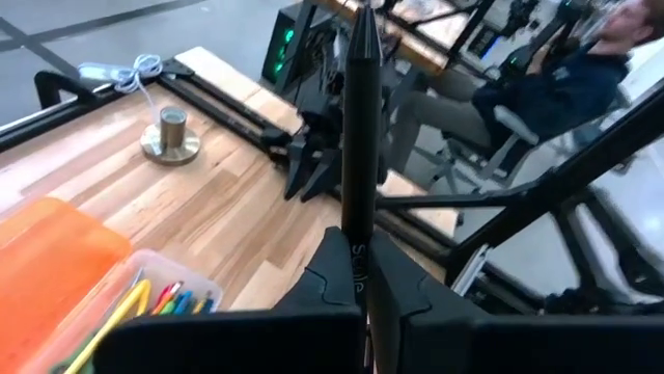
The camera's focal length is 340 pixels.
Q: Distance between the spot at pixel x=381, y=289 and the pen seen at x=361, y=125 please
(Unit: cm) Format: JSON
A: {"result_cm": 4.1}
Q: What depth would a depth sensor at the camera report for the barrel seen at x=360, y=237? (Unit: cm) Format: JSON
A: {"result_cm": 9.9}
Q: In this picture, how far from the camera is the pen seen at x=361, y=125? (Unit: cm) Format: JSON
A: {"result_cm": 8.6}
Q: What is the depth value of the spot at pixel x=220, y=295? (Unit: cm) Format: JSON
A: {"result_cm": 45.6}
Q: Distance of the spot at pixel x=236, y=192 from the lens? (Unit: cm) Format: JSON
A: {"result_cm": 61.2}
